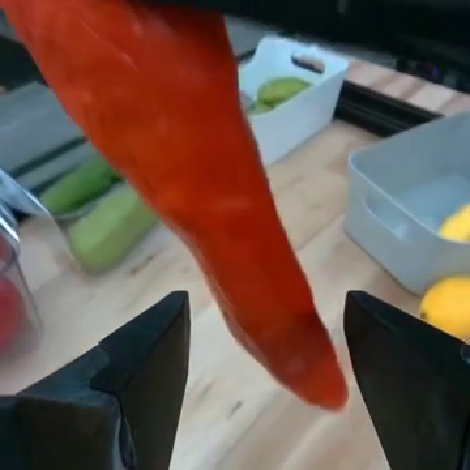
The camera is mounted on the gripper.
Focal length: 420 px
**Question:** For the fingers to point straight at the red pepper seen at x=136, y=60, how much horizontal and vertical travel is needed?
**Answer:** 2.5cm to the left, then 5.9cm up.

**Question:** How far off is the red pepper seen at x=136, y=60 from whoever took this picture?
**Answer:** 7.0cm.

